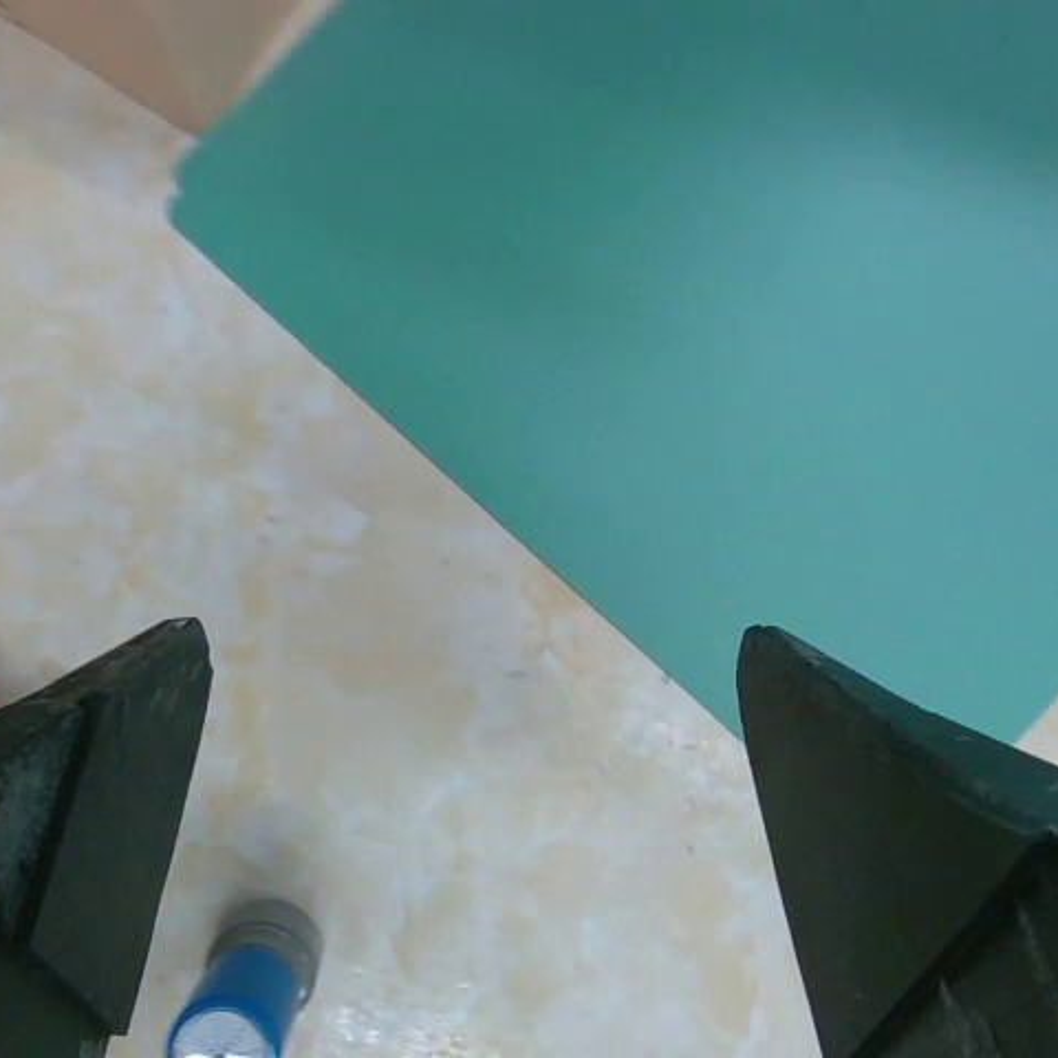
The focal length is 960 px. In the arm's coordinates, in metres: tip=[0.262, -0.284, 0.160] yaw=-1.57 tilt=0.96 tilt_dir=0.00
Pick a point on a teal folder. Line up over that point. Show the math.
Teal folder: pixel (816, 287)
Spot straight below the gripper: (467, 634)
Gap right in the image ~ 0.109 m
Gap up in the image ~ 0.108 m
Image right, in the arm's axes = (cos(yaw), sin(yaw)) = (cos(-1.57), sin(-1.57)) = (0.001, -1.000)
Image up, in the arm's axes = (-sin(yaw), cos(yaw)) = (1.000, 0.001)
Move = gap right * image right + gap up * image up = 0.109 * (0.001, -1.000) + 0.108 * (1.000, 0.001) = (0.108, -0.109) m
Target = tip + move = (0.262, -0.284) + (0.108, -0.109) = (0.370, -0.393) m
Length of the move = sqrt(0.108**2 + (-0.109)**2) = 0.153 m
Lined up before moving (within 0.02 m)? 0.153 >= 0.02, so no
